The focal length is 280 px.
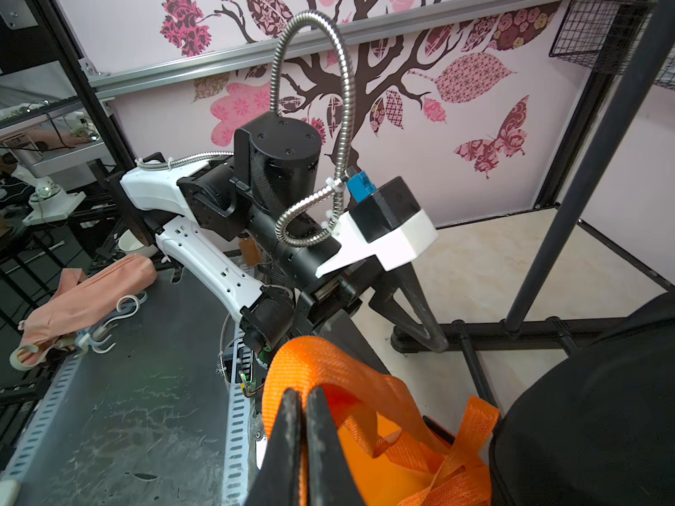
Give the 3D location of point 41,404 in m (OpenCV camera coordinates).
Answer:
(-0.572, 0.274, 0.491)

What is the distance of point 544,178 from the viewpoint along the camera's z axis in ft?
2.694

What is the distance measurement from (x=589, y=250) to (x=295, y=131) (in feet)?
2.489

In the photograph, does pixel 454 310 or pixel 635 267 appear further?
pixel 635 267

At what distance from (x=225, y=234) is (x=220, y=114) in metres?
0.393

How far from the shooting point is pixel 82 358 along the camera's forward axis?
21.86 inches

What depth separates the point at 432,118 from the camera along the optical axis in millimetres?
657

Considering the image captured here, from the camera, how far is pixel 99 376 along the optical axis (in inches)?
20.74

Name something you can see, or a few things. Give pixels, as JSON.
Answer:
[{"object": "orange strap", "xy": [306, 357]}]

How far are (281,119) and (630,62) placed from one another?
0.326 metres

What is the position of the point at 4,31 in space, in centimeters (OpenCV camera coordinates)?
(-60.8, -37.7, 43.3)

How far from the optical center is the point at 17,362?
44.7 centimetres

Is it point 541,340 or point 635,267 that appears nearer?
point 541,340

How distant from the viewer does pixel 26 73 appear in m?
0.477

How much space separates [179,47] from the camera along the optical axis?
0.474 metres

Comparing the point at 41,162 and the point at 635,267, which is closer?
the point at 41,162

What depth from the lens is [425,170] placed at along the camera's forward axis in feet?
2.430

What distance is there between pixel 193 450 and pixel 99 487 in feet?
0.474
